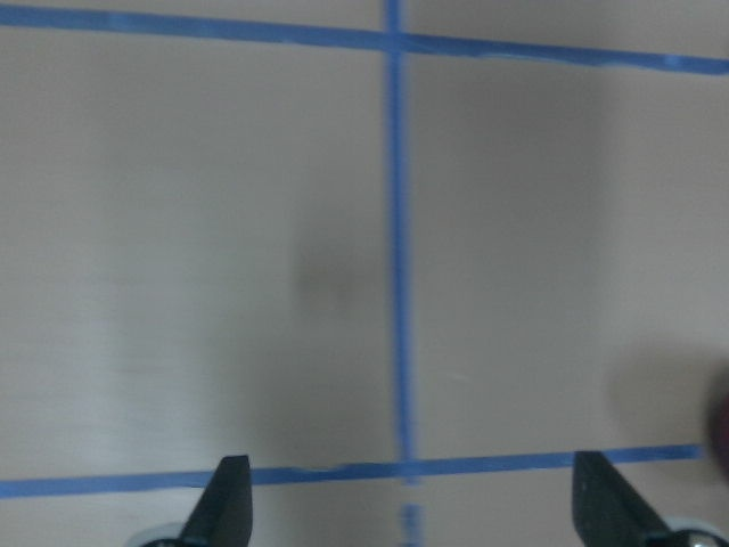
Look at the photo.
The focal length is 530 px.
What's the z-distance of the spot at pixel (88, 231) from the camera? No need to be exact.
27 centimetres
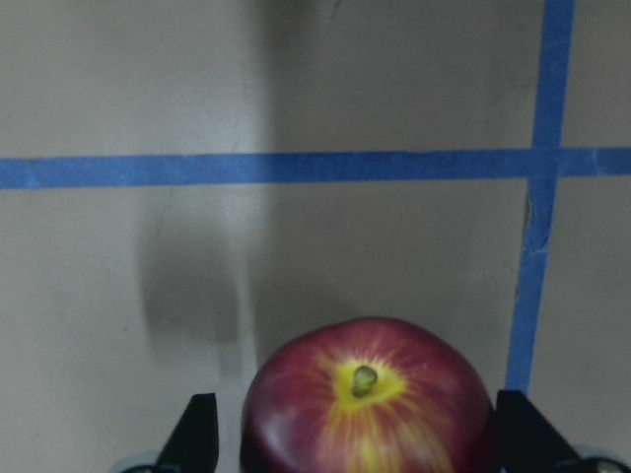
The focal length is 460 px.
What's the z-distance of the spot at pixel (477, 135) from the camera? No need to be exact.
15 centimetres
